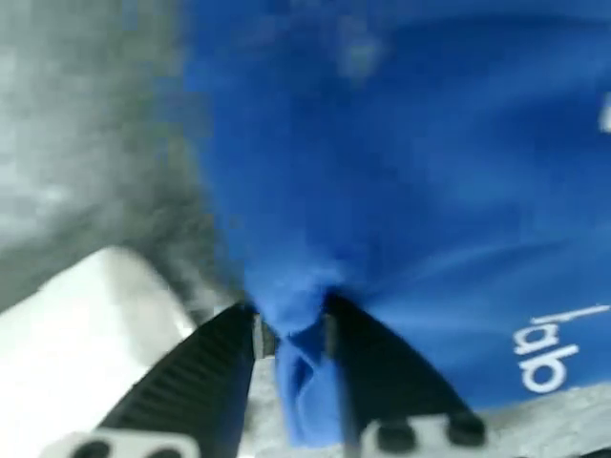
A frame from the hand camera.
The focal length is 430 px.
In the real scene, the surface at <515, 411> and the surface at <561, 442> are separated by fifty-eight millimetres, point to point.
The depth of the surface at <482, 445> is seventy-four millimetres.
The camera sees the surface at <116, 428> at a depth of seventy-eight millimetres.
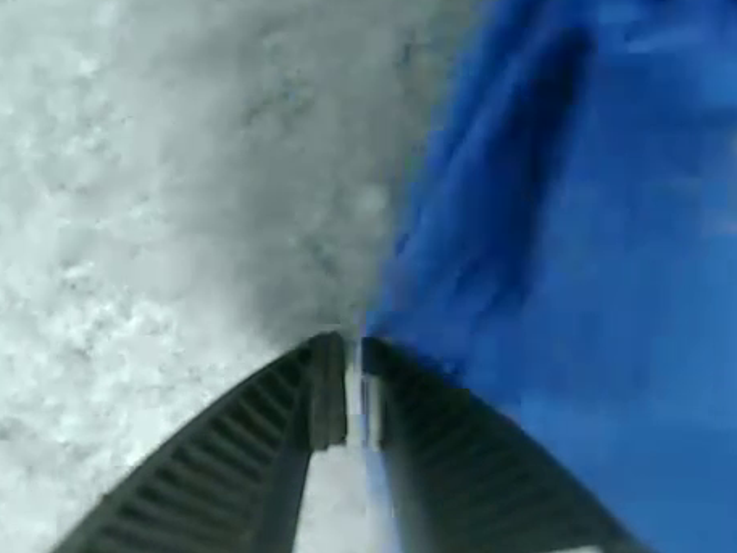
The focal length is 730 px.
In the real scene, the surface at <244, 323> and the surface at <324, 134> are separated by thirty-five millimetres, point to point.
The depth of the surface at <216, 505> is ninety-one millimetres.
The camera sees the surface at <324, 134> at a depth of one hundred ten millimetres.
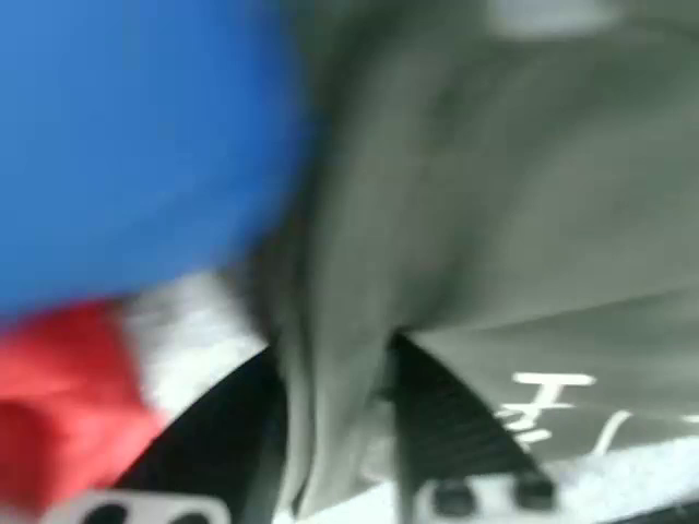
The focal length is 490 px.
In the real scene, the surface at <629, 493> and the surface at <236, 381> are separated by two hundred fifteen millimetres, point to point.
The depth of the surface at <173, 466> is eighty-four millimetres.
The camera sees the surface at <629, 493> at a depth of two hundred thirty millimetres.
